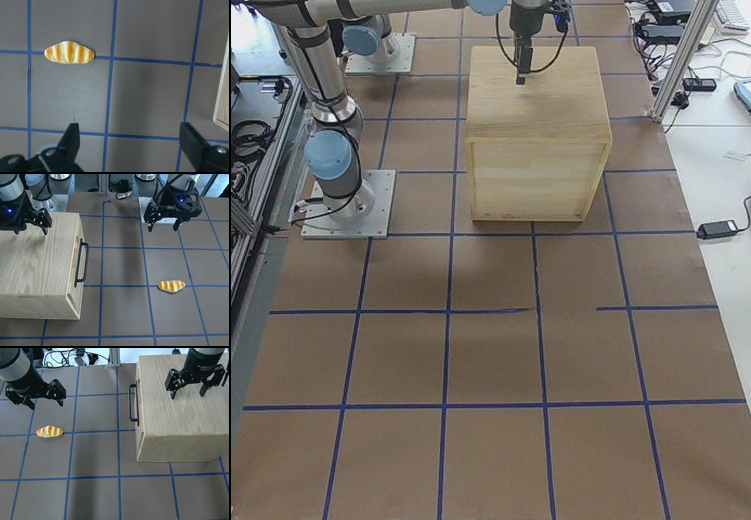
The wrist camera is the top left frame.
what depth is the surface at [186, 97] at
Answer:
about 46.0 cm
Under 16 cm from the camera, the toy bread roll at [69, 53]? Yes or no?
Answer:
no
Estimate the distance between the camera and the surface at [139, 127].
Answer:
about 47.2 cm
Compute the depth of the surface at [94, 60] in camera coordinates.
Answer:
about 44.2 cm
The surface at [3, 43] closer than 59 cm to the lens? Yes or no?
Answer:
yes
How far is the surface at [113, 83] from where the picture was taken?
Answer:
about 45.2 cm
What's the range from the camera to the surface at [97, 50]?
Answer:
about 43.8 cm
